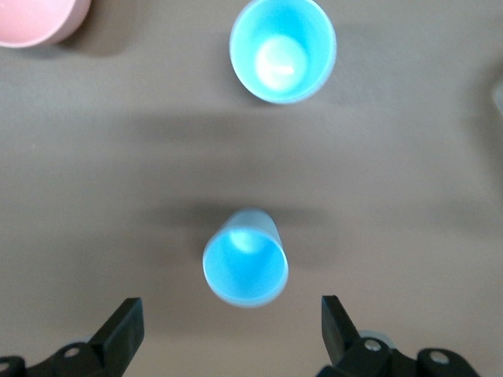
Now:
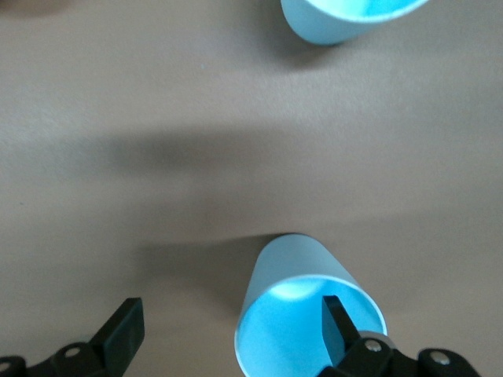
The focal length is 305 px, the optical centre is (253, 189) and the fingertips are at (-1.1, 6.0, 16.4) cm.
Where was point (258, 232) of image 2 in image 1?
[229, 202]
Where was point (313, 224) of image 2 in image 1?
[266, 203]
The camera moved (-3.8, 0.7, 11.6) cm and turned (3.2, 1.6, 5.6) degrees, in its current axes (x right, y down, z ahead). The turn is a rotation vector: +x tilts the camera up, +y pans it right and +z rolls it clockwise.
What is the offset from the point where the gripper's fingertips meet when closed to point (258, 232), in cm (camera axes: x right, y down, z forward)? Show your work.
Match in image 1: (229, 202)
Lens distortion: small
Corrected for the turn = (229, 202) rotated by (-3.2, -1.6, -5.6) degrees = (223, 222)
Parallax in x = 223 - 258 = -35 px
Pixels from centre = 223 - 253 = -30 px
Depth = (focal length * move right - pixels from centre * move ahead) / parallax = (305 * (-3.8) - (-30) * 11.6) / (-35) = (-1159 - (-348)) / (-35) = -811 / (-35) = 23.2 cm
Right of the camera = (x - centre x) * depth / focal length = (258 - 253) * 23.2 / 305 = 0.4 cm
Down from the camera = (y - centre y) * depth / focal length = (232 - 189) * 23.2 / 305 = 3.3 cm
From the fingertips = (right, down, depth) - fingertips = (0.4, 3.3, 23.2) - (-1.1, 6.0, 16.4) = (1.5, -2.7, 6.8) cm
Would the fingertips close on that exact spot? no
